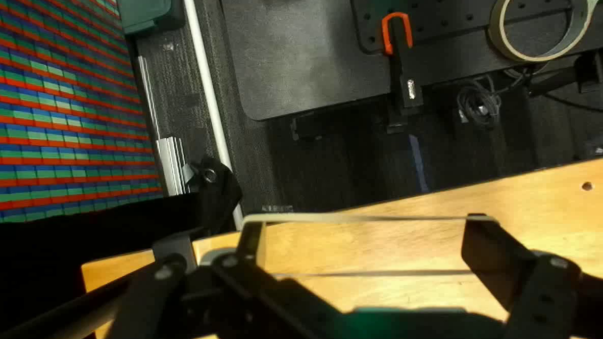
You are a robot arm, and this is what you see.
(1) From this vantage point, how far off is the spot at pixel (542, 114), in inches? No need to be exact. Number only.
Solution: 43
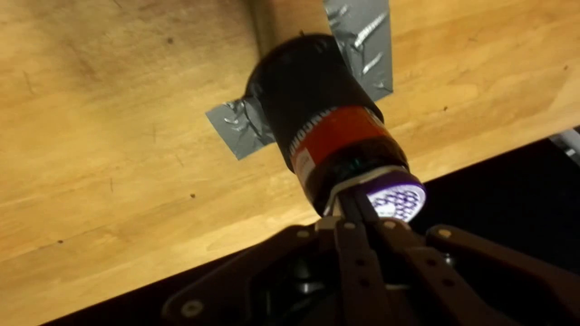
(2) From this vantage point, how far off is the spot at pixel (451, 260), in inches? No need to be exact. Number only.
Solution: 4
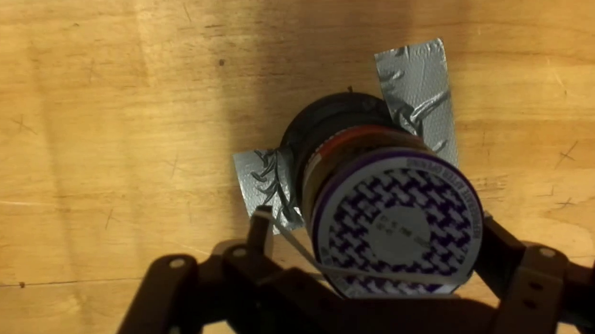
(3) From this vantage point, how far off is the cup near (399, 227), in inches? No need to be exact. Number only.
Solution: 5
